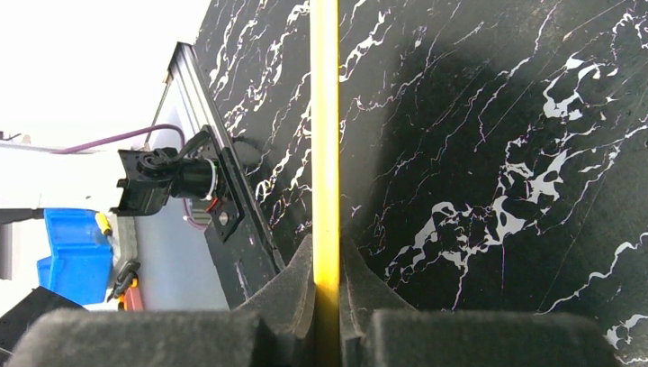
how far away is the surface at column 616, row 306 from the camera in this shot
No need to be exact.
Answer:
22 cm.
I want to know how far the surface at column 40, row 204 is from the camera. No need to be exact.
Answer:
44 cm.
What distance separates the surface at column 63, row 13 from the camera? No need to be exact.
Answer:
64 cm.
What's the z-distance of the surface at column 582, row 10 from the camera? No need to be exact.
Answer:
25 cm.
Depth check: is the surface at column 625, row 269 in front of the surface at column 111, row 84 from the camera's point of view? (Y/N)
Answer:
Y.
